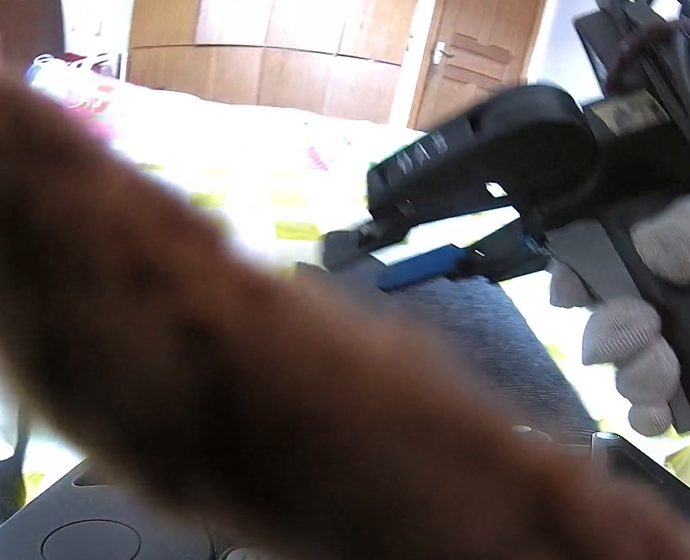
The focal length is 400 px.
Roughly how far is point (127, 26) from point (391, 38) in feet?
5.171

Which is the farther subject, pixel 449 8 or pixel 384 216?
pixel 449 8

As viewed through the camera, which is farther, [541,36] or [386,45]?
[541,36]

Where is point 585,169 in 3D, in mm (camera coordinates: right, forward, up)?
(75, 105, 37)

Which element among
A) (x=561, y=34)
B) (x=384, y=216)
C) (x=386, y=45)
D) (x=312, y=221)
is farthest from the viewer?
(x=561, y=34)

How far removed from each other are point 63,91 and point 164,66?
4.238 feet

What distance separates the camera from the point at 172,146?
711 millimetres

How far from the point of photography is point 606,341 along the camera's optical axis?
10.7 centimetres

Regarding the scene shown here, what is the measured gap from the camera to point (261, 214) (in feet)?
1.556

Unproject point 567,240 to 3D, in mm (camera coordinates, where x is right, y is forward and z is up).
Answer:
(81, 129, 16)

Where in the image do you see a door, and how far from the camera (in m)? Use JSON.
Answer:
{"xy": [474, 56], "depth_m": 2.628}

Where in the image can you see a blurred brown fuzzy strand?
(262, 347)

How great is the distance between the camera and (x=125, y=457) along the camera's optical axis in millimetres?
56

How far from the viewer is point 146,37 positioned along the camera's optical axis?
1.797 metres

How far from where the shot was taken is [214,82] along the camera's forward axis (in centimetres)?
204.3

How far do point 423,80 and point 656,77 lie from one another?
9.999 ft

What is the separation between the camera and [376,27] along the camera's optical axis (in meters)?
2.001

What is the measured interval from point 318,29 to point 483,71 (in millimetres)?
1460

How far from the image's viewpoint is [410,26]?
202.5 cm

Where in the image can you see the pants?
(500, 342)
